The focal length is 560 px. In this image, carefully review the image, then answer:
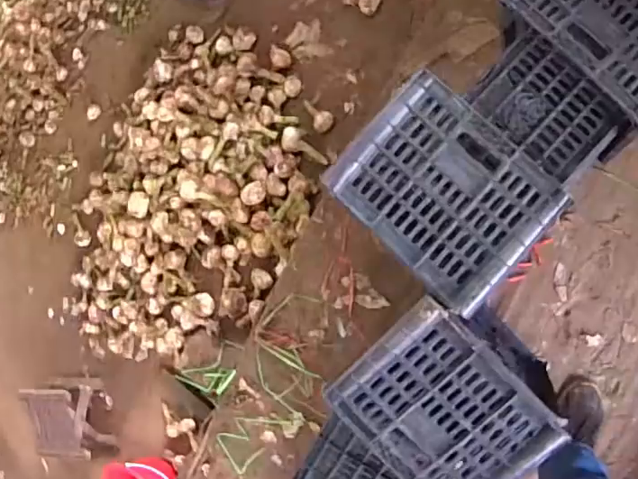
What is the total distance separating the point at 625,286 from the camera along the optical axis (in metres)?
1.031

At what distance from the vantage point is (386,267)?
4.144 ft

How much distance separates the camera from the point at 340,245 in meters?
1.258

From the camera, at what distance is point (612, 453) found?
1.018 meters

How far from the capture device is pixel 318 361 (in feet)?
4.150

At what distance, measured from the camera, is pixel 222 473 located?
1.395 metres

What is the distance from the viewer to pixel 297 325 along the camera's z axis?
1.296 meters

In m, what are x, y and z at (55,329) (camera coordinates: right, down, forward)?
(-0.924, 0.328, 1.744)

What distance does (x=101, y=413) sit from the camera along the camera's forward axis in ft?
5.564

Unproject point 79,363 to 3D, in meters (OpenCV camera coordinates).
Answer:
(-0.821, 0.422, 1.707)

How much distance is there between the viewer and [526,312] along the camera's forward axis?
1107 mm
